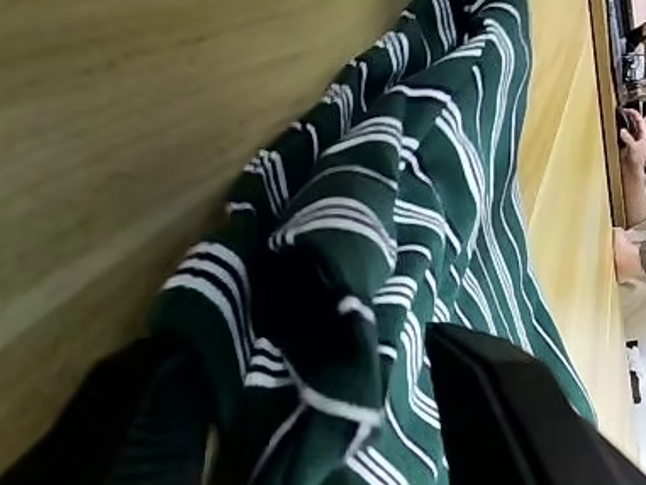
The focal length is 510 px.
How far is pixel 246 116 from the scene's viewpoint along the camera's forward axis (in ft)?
0.393

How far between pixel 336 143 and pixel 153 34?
4.4 cm

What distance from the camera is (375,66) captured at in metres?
0.161

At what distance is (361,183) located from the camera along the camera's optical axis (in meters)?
0.104

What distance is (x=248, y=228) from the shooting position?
10.2cm

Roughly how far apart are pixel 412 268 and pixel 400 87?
0.165ft

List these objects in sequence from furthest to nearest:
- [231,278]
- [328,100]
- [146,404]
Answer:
1. [328,100]
2. [231,278]
3. [146,404]

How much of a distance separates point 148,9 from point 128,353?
0.065 metres

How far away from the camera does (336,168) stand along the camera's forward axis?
0.360 ft

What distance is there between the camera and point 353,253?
0.089 metres

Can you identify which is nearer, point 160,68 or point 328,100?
point 160,68

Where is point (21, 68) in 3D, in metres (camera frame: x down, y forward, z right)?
(-0.025, 0.079, -0.044)

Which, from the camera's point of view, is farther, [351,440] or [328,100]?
[328,100]

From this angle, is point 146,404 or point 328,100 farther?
point 328,100

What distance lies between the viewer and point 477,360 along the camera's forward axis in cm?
7.7

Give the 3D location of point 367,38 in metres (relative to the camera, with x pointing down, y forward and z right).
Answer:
(-0.068, 0.179, 0.015)

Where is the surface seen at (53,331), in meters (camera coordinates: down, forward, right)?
(0.013, 0.076, -0.040)

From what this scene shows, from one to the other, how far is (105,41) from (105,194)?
2.7 cm

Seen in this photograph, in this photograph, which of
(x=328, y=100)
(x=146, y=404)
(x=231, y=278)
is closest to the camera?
(x=146, y=404)

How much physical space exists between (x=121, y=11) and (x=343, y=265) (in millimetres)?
60

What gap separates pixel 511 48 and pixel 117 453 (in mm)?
180

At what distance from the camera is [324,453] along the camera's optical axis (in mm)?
86

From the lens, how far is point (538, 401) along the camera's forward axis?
0.222 ft
